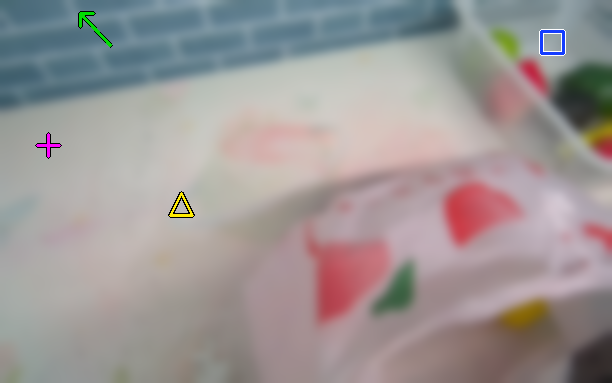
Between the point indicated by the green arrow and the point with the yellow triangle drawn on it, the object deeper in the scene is the point indicated by the green arrow.
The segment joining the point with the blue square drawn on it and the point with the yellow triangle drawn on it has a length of 26 inches.
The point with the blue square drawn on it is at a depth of 23 inches.
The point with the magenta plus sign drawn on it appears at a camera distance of 21 inches.
